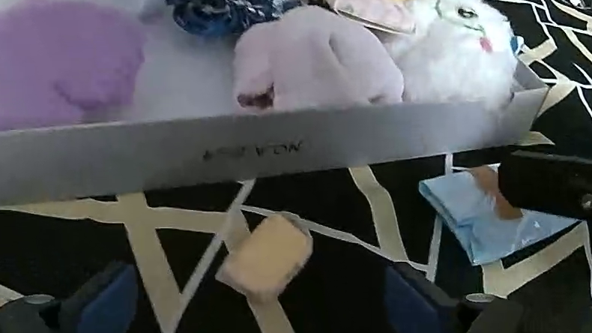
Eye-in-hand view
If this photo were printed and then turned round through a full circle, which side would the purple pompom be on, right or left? left
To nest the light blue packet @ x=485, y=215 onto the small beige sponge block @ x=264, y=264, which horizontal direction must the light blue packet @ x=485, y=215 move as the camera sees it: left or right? left
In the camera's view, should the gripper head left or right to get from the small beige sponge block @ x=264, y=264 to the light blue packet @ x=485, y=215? right
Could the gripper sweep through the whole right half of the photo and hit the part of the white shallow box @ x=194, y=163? no
